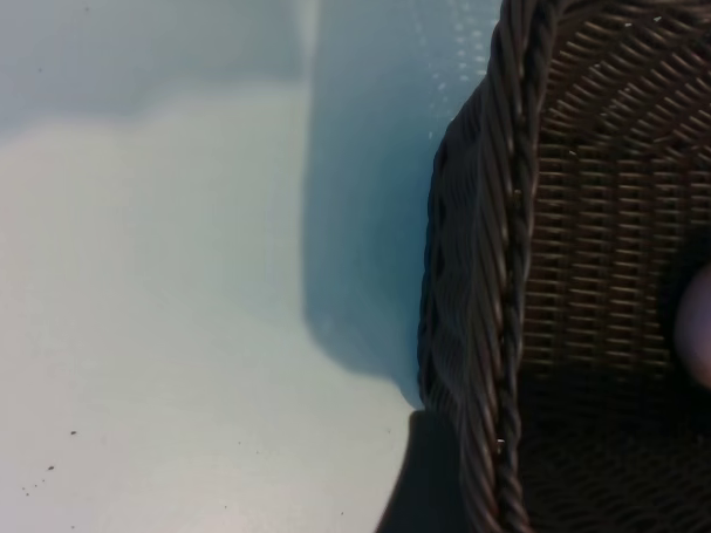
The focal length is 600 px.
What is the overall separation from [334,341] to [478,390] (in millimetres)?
101

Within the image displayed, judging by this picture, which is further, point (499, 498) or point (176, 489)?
point (176, 489)

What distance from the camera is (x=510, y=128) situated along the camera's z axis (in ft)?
0.591

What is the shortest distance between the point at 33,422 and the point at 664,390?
0.283m

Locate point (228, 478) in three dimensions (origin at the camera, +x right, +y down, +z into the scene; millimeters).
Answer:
(-52, 87, 255)

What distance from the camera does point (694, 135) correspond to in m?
0.292

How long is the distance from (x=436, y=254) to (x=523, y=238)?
0.090 metres

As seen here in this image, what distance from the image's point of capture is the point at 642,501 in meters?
0.242

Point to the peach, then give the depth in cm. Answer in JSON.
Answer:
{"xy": [705, 326], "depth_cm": 29.4}

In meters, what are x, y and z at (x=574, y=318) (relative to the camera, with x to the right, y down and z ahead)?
(0.106, 0.025, 0.294)

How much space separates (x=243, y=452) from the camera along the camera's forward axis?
25.7cm

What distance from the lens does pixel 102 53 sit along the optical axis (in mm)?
233

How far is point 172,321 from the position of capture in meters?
0.245

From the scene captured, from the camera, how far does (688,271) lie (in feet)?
1.015

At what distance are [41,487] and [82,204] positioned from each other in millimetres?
106

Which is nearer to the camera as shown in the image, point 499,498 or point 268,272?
point 499,498

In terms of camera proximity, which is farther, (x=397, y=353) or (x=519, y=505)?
(x=397, y=353)

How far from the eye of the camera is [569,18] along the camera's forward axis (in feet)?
0.704
